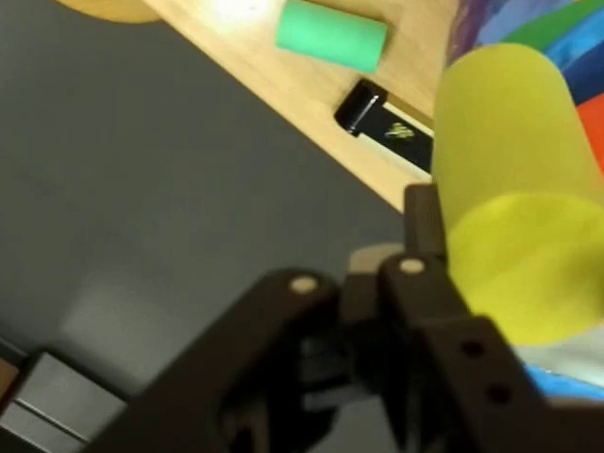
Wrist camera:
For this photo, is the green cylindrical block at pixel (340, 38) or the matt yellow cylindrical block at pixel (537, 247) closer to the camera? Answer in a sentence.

Comparing how far the green cylindrical block at pixel (340, 38) and the matt yellow cylindrical block at pixel (537, 247) are from the camera, the nearer is the matt yellow cylindrical block.

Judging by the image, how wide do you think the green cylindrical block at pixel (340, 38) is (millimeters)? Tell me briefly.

The green cylindrical block at pixel (340, 38) measures 35mm across.

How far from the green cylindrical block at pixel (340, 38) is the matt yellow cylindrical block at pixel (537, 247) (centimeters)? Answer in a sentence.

The distance of the matt yellow cylindrical block at pixel (537, 247) from the green cylindrical block at pixel (340, 38) is about 37cm.

